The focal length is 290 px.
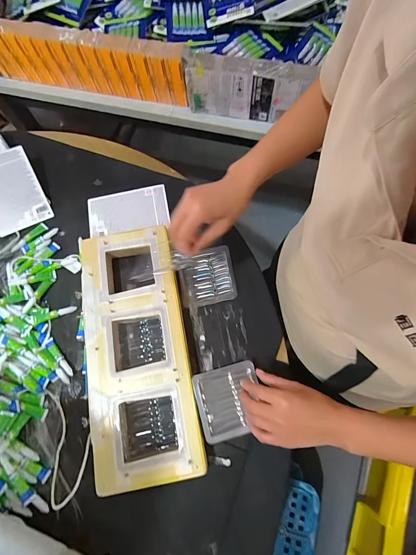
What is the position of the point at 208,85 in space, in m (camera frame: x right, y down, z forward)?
(0.001, -0.408, 0.619)

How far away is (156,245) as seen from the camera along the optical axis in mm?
481

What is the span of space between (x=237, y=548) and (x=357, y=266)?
1.524 ft

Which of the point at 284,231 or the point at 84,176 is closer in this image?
the point at 84,176

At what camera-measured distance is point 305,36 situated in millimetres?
664

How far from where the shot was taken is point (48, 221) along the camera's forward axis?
2.033ft

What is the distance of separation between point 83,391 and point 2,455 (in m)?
0.151

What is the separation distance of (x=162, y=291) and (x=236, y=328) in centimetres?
15.3

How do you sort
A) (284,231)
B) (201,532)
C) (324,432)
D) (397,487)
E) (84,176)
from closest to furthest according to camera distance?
1. (324,432)
2. (201,532)
3. (397,487)
4. (84,176)
5. (284,231)

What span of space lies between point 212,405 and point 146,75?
2.274 feet

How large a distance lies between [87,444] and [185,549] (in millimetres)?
214

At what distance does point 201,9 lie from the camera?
2.348 feet

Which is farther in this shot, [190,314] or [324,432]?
[190,314]

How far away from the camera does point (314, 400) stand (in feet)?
1.208

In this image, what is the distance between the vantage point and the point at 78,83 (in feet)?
2.342

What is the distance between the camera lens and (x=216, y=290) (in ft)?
1.793

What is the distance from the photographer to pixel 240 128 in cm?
69.5

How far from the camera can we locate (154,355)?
0.498 meters

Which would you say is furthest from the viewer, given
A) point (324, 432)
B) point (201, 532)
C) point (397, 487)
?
point (397, 487)

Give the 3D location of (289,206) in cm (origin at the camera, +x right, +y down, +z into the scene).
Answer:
(38.3, -33.1, 136.4)

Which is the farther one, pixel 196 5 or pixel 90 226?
pixel 196 5

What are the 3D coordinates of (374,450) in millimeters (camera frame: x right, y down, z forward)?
(194, 202, 339)

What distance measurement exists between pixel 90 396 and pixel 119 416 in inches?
2.22
